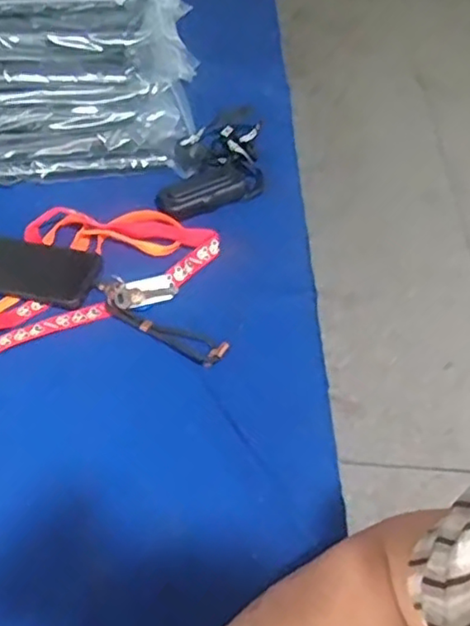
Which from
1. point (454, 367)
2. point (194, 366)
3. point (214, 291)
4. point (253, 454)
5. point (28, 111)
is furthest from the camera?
point (454, 367)

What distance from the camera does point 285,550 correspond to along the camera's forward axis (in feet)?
1.591

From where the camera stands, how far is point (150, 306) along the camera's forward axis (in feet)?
2.132

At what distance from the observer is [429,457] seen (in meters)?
1.428

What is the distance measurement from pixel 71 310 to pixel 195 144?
318 mm

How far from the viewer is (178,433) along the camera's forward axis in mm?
550

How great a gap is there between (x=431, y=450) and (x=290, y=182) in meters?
0.865

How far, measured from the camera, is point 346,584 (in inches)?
15.91

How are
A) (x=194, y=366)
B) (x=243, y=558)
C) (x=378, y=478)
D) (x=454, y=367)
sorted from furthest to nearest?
(x=454, y=367)
(x=378, y=478)
(x=194, y=366)
(x=243, y=558)

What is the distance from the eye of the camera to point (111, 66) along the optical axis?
2.476 ft

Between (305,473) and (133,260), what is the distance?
0.299 meters

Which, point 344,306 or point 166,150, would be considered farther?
point 344,306

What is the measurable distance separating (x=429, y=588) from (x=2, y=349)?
434 millimetres

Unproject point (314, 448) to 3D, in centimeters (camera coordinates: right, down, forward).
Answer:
(6.8, 11.9, 55.6)

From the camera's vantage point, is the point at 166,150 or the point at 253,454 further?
the point at 166,150

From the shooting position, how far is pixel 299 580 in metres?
0.411

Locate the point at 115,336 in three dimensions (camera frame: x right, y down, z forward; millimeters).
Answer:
(-120, 23, 618)

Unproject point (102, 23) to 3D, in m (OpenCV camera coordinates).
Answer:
(-0.156, -0.338, 0.735)

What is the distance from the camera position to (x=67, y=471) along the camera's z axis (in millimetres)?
516

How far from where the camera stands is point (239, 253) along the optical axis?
0.716 meters

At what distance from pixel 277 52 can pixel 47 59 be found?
46.0 cm

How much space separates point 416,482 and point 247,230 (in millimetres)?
891

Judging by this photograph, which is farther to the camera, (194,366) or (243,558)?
(194,366)
